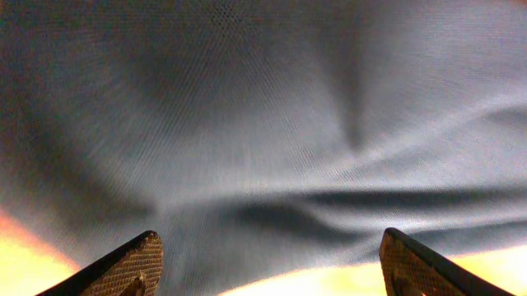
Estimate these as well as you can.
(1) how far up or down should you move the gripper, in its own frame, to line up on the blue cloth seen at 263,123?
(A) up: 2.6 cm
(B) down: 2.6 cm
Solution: (A)
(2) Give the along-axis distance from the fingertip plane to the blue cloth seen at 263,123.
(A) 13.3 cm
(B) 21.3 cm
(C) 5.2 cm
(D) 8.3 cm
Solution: (C)
